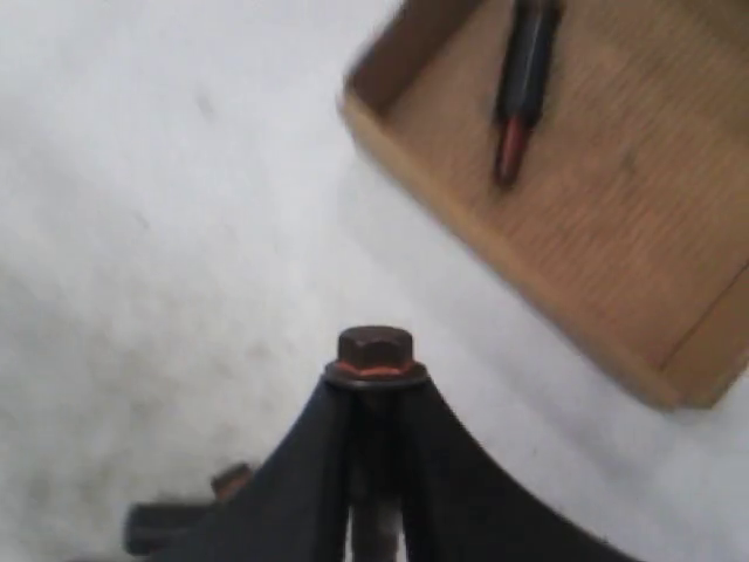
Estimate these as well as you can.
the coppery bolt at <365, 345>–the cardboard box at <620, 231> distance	13.6 cm
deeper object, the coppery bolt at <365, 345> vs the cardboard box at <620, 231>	the cardboard box
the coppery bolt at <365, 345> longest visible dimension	1.4 cm
